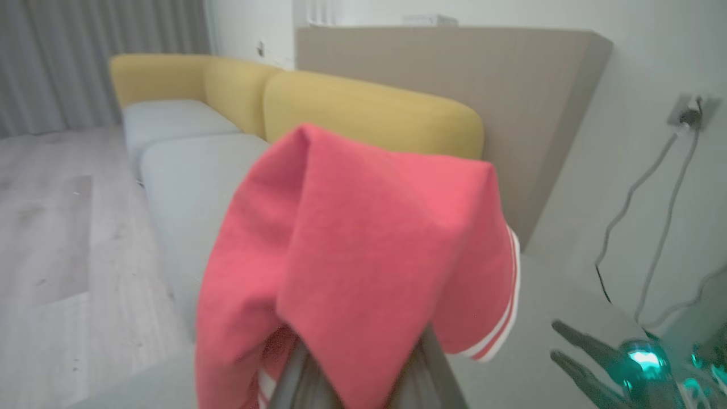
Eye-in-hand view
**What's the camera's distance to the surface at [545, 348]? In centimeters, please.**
46.6

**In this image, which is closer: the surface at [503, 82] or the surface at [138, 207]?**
surface at [503, 82]

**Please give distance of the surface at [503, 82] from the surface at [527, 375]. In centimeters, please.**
79.2

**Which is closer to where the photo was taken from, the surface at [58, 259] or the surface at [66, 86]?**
surface at [58, 259]

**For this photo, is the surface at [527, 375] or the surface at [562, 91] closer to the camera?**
surface at [527, 375]

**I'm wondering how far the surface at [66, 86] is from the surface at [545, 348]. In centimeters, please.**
385.7

